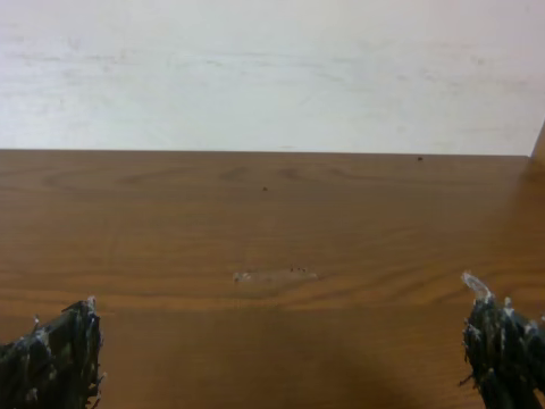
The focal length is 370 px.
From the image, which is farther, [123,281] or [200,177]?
[200,177]

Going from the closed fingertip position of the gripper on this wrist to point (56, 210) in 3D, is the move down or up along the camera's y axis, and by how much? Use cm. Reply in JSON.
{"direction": "up", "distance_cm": 2.7}

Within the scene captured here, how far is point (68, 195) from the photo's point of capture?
1.516 feet

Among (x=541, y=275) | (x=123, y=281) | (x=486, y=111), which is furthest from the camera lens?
(x=486, y=111)

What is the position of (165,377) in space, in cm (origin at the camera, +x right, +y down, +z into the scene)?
(-7.6, 12.3, 26.2)

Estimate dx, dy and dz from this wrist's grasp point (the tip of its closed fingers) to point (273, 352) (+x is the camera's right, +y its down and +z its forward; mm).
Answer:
(0, 81, 191)

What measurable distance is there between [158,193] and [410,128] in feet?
1.384

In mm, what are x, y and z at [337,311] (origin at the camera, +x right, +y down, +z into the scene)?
(58, 95, 326)

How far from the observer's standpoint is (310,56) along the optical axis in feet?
1.787

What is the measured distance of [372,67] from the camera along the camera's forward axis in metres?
0.564

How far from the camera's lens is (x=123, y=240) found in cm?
39.3

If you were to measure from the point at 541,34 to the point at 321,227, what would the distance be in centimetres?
48.8

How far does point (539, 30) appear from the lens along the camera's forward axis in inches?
22.34

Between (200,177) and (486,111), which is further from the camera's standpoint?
(486,111)

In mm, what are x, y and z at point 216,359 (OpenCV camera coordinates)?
(-42, 117, 277)

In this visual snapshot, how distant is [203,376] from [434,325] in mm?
198

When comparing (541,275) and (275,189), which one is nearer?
(541,275)

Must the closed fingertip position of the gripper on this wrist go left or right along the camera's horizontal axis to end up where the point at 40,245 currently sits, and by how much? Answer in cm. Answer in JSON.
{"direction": "left", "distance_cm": 23.9}

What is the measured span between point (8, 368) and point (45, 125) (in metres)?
0.587

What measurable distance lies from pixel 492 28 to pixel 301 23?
299mm

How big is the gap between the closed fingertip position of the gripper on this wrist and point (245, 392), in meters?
0.189

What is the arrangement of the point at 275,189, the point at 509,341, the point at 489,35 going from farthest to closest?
1. the point at 489,35
2. the point at 275,189
3. the point at 509,341

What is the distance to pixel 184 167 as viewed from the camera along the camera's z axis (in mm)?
547

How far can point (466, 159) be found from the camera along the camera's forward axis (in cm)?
64.6

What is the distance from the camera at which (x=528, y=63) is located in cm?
58.9

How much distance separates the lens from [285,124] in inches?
23.28

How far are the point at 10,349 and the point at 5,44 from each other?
577 millimetres
